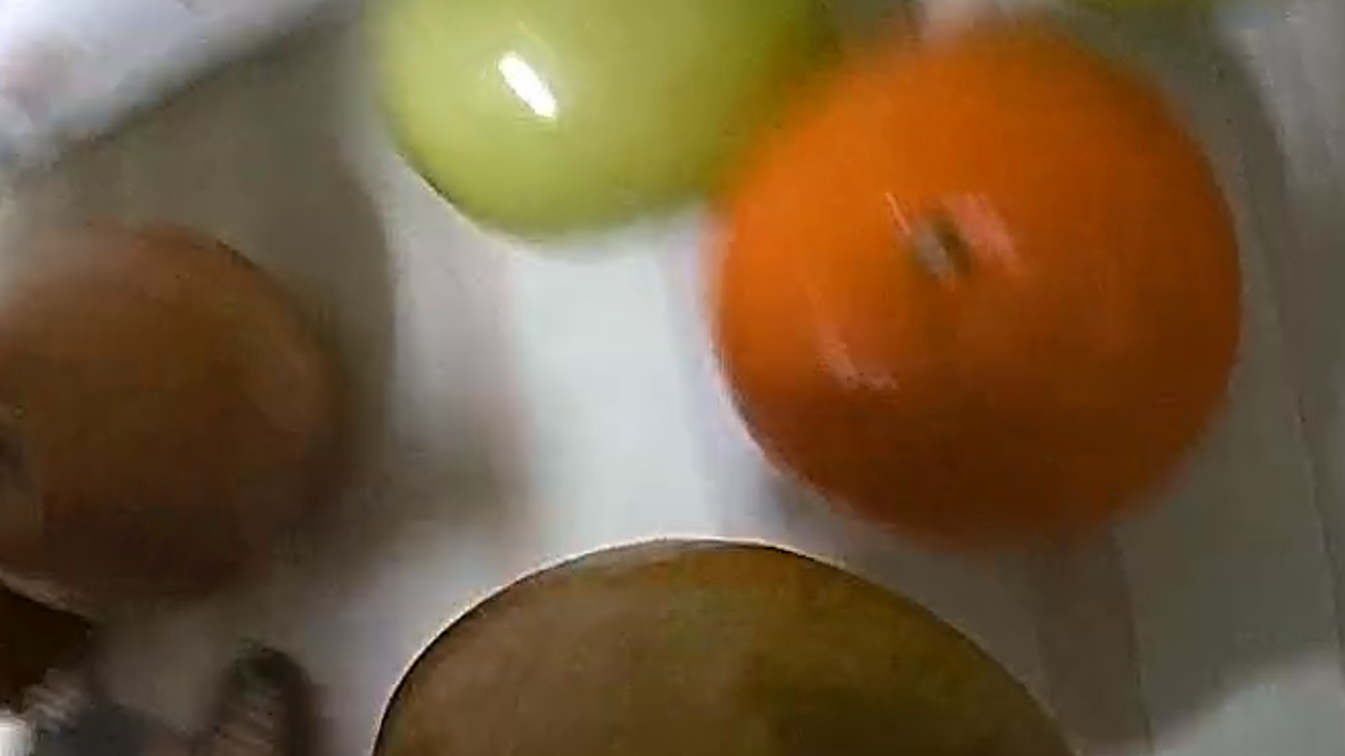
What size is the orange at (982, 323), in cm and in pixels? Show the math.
Actual size ≈ 5.3 cm
Edges: (926, 39), (1025, 538)
Apparent size = √((1025 − 926)² + (538 − 39)²) = 509 px
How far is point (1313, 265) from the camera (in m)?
0.148
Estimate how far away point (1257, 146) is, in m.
0.150
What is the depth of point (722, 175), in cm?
14.1
